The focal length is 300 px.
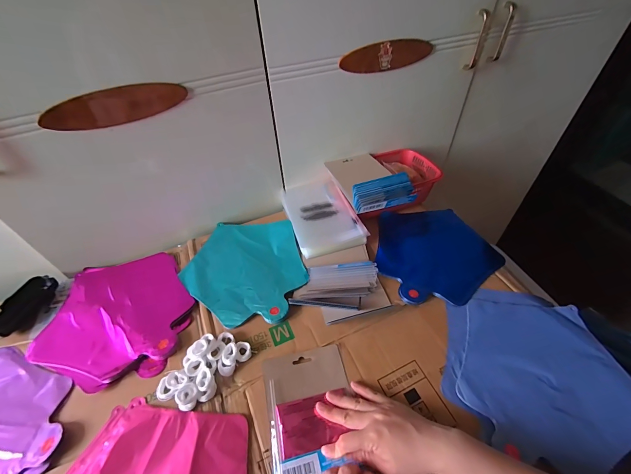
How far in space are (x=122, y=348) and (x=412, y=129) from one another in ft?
2.653

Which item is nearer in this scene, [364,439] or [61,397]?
[364,439]

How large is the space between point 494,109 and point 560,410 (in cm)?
111.5

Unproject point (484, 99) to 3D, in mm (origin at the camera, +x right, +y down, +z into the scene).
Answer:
(664, -539, 1149)

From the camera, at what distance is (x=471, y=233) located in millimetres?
617

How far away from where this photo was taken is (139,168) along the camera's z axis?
581 mm

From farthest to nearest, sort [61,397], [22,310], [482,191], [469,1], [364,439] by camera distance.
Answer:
[482,191], [469,1], [22,310], [61,397], [364,439]

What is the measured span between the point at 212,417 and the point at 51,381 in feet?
0.850

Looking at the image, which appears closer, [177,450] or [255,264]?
[177,450]

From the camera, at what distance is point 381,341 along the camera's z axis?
45.8cm

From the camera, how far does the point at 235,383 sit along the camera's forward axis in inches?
16.84

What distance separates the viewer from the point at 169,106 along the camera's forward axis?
461 mm

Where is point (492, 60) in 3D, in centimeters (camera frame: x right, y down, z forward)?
(39.5, -39.3, 65.3)

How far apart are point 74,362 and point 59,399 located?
0.175 ft

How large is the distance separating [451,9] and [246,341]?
2.540ft

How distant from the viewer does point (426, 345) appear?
452 millimetres

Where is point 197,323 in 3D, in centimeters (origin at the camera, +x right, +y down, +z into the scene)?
(-19.7, 14.5, 49.8)

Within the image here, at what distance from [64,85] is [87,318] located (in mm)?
690

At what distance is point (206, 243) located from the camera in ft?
2.046

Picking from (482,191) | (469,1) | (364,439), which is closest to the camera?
(364,439)

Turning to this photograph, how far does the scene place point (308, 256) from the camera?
1.862 feet

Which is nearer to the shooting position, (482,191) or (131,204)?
(131,204)

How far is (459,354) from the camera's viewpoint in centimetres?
44.0
